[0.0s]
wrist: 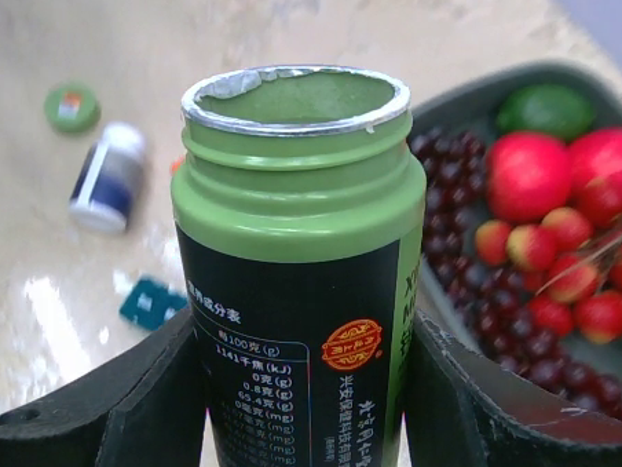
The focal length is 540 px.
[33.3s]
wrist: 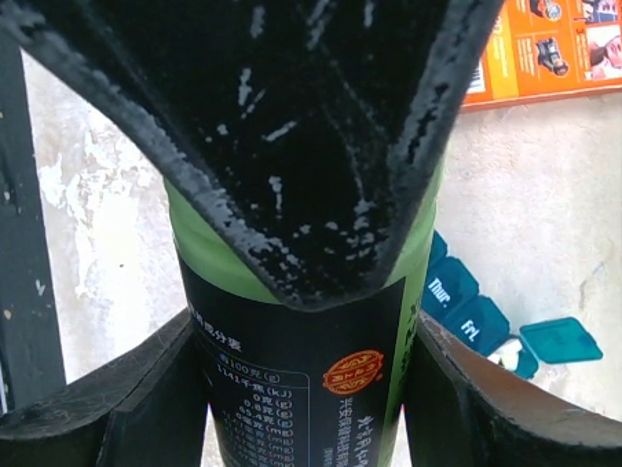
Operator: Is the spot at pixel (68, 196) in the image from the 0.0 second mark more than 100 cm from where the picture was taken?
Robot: no
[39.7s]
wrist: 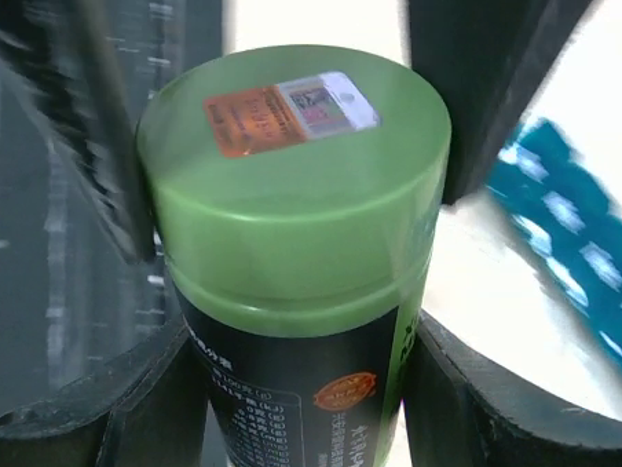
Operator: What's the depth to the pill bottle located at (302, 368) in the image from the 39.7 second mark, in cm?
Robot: 9.3 cm
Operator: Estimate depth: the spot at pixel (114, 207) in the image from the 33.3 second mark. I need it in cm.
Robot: 30.2 cm
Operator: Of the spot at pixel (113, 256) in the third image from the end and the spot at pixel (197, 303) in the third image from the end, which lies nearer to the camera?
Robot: the spot at pixel (197, 303) in the third image from the end
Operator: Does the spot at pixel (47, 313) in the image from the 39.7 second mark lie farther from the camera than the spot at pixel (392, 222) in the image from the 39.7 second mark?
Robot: yes
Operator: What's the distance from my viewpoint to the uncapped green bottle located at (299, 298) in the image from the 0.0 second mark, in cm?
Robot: 9.4 cm
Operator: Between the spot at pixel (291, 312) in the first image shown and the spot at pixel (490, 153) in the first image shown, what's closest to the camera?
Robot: the spot at pixel (291, 312) in the first image shown
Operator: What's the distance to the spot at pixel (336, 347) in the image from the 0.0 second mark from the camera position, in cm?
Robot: 10.0 cm
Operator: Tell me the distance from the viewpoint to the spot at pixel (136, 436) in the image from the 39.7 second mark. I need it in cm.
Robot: 7.9 cm
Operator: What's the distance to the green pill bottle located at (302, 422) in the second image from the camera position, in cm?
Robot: 10.7 cm
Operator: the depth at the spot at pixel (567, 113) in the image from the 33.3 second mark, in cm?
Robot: 33.4 cm
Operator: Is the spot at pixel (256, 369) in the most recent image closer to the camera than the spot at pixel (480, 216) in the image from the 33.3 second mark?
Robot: yes
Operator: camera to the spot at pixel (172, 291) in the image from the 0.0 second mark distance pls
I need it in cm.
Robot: 46.8 cm
